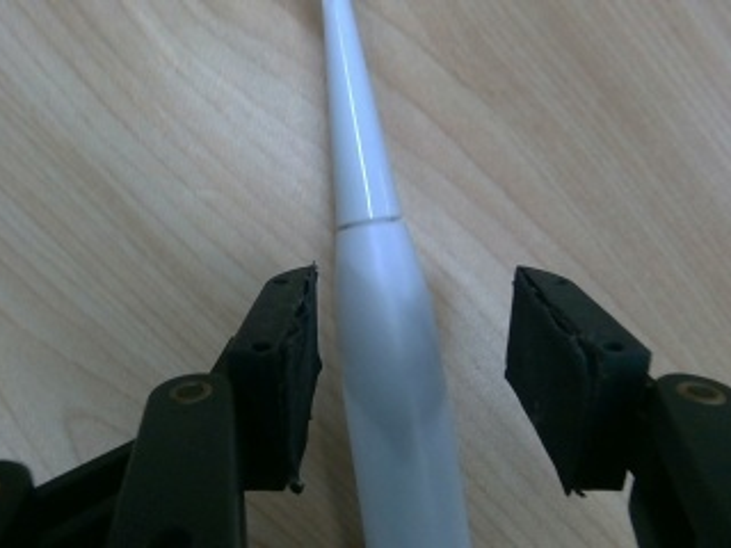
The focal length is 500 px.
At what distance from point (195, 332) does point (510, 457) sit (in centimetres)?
9.0

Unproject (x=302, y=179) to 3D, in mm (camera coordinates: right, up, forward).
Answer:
(-16, 24, 127)

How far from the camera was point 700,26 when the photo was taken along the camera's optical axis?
14.2cm

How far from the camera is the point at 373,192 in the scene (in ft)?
0.378

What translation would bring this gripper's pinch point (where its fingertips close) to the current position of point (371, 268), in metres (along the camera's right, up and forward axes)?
(-0.010, 0.008, -0.019)

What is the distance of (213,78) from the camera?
125mm

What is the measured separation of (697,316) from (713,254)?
1.9 cm

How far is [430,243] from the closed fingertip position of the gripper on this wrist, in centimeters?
2.6

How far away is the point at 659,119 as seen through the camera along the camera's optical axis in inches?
5.54

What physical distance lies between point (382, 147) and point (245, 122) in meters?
0.036

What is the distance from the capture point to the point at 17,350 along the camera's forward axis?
0.389 ft

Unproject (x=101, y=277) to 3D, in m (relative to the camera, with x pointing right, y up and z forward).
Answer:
(-0.064, -0.001, 0.121)

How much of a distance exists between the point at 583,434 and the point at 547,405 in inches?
0.45

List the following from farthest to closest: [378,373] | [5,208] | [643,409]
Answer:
1. [5,208]
2. [378,373]
3. [643,409]

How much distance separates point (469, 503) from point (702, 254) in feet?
0.322

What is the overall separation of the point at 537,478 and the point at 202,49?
0.472 ft

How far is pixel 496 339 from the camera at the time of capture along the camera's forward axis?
135 millimetres

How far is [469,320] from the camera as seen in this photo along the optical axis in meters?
0.134

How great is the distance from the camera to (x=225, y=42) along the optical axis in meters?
0.125

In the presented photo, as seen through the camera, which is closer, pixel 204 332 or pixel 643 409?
pixel 643 409

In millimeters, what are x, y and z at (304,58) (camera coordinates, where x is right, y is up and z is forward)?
(-15, 55, 127)

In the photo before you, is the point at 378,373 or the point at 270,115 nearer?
the point at 378,373

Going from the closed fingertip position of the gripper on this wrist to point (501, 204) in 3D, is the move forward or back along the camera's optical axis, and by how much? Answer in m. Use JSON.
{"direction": "forward", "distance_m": 0.022}

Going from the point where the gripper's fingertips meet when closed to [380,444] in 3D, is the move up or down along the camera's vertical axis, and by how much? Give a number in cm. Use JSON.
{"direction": "down", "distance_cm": 2.6}

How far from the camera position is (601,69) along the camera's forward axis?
0.454 feet

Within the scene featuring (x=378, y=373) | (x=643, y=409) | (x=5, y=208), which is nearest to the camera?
(x=643, y=409)
